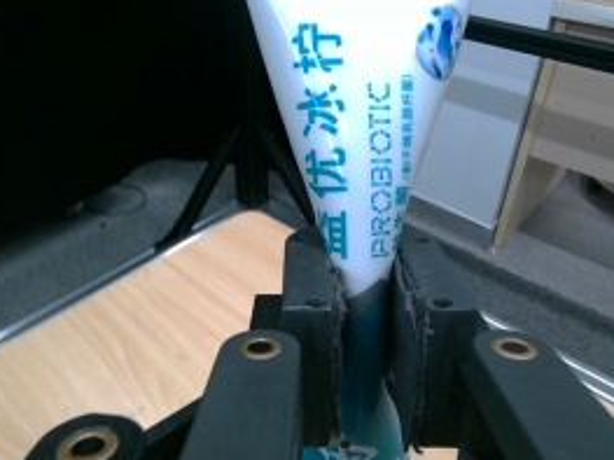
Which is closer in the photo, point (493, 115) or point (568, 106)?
point (568, 106)

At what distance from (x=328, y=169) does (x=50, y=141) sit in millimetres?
1543

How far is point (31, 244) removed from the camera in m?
1.592

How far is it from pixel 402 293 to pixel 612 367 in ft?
4.430

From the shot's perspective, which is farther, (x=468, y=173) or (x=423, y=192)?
(x=423, y=192)

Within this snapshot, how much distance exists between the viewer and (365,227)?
0.085 m

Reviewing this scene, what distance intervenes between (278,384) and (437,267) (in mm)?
37

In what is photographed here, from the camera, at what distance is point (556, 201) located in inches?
69.02

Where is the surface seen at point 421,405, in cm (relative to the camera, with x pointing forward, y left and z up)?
(7.9, -1.8, -2.7)

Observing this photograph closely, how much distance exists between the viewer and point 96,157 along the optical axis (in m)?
1.562

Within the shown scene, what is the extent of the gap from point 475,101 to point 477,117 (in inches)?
1.80

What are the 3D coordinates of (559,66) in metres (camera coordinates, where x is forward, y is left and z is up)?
(1.221, -0.612, 0.396)

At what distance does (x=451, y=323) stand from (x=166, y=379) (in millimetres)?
406

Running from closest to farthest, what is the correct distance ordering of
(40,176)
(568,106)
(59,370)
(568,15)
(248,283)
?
(59,370) → (248,283) → (568,15) → (568,106) → (40,176)

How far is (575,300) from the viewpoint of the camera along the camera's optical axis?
1.371m

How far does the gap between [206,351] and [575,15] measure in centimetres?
110.5

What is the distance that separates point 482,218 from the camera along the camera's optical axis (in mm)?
1534

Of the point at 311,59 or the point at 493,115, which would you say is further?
the point at 493,115

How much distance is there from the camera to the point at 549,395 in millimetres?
60

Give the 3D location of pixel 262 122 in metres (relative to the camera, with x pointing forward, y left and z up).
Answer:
(1.547, 0.133, 0.326)

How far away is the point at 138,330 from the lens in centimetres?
48.4

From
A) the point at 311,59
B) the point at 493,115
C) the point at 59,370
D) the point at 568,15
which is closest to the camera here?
the point at 311,59

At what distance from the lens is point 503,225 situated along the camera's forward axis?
1.503 metres
